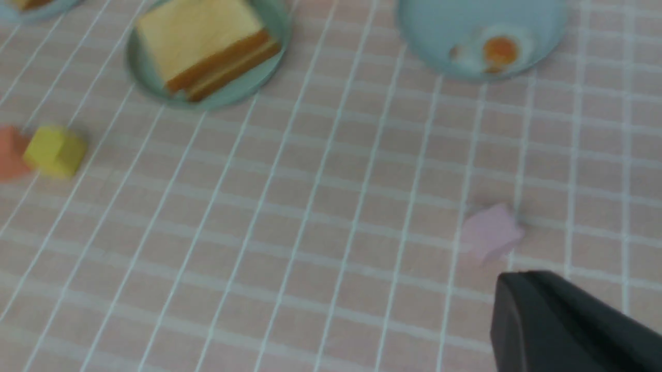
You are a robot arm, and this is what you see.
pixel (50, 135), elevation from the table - 35 mm
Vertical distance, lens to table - 407 mm
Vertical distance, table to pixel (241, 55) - 23 mm
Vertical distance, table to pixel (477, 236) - 32 mm
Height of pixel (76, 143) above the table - 17 mm
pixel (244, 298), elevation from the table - 0 mm
